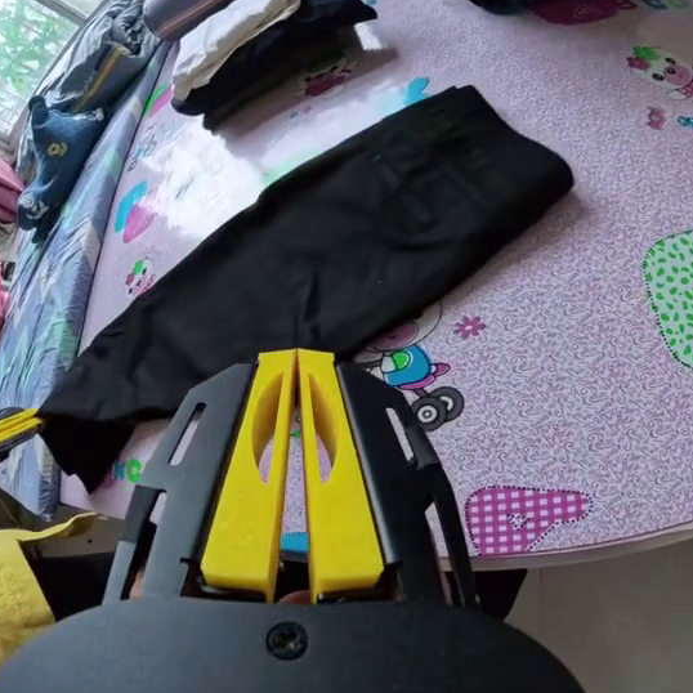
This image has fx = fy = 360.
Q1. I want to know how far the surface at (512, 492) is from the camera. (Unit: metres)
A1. 0.249

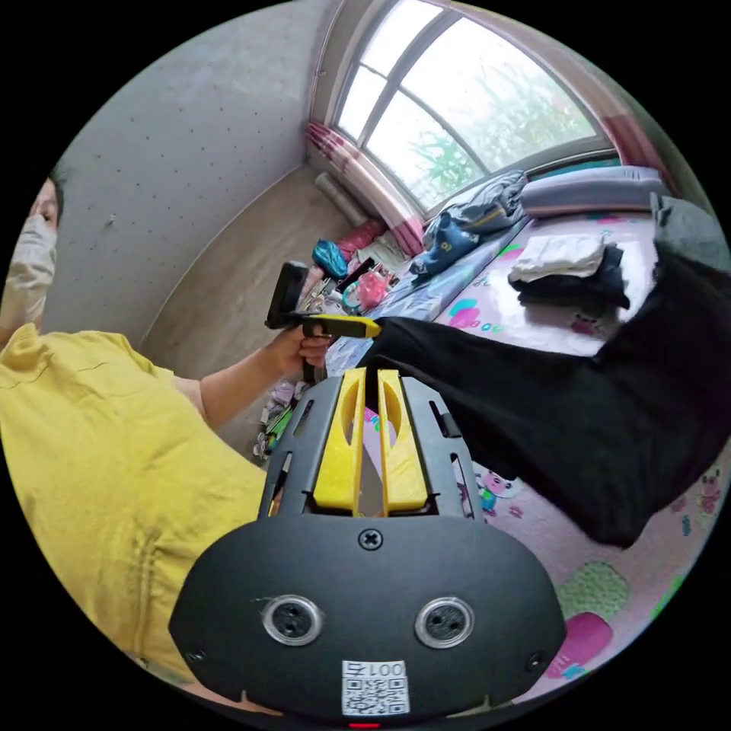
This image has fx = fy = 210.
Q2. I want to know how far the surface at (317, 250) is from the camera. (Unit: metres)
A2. 2.291

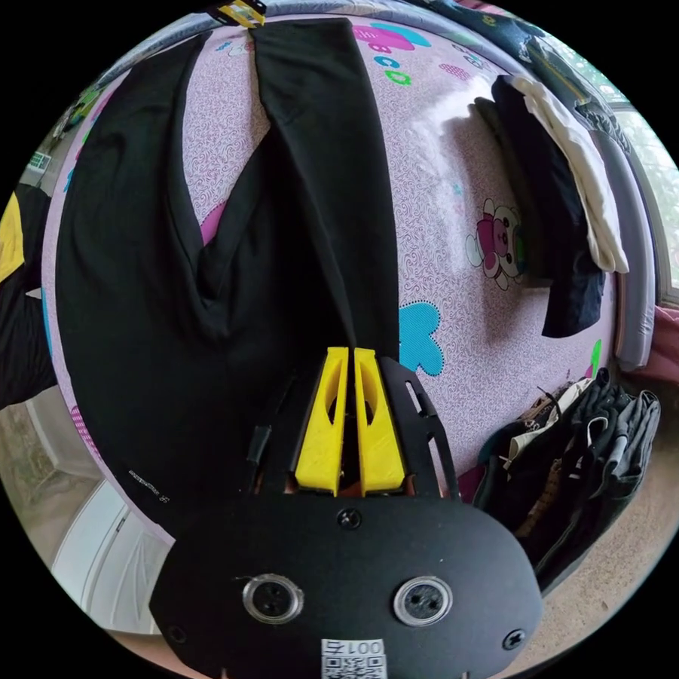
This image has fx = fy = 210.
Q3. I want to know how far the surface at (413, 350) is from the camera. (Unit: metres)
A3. 0.206

